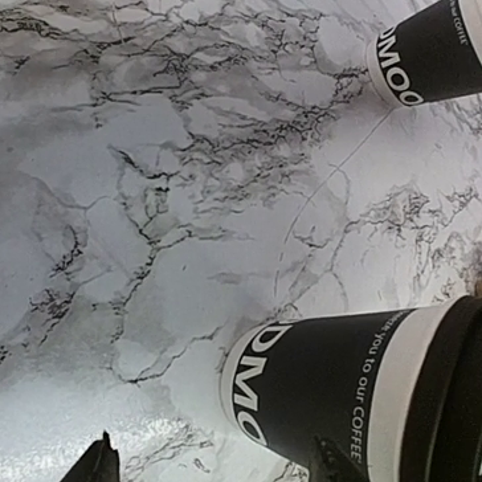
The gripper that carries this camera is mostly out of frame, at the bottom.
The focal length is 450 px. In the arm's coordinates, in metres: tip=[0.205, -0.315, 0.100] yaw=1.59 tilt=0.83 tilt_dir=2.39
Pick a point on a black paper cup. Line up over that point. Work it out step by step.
Black paper cup: at (441, 54)
Where the gripper would land: (73, 387)
Offset right in the image ≈ 0.225 m
Offset up in the image ≈ 0.197 m
Image right, in the arm's axes = (cos(yaw), sin(yaw)) = (cos(1.59), sin(1.59)) = (-0.019, 1.000)
Image up, in the arm's axes = (-sin(yaw), cos(yaw)) = (-1.000, -0.019)
Move = offset right * image right + offset up * image up = 0.225 * (-0.019, 1.000) + 0.197 * (-1.000, -0.019) = (-0.201, 0.221) m
Target = tip + move = (0.205, -0.315) + (-0.201, 0.221) = (0.004, -0.094) m
Length of the move = sqrt((-0.201)^2 + 0.221^2) = 0.299 m
Lined up before moving (within 0.02 m)? 0.299 >= 0.02, so no
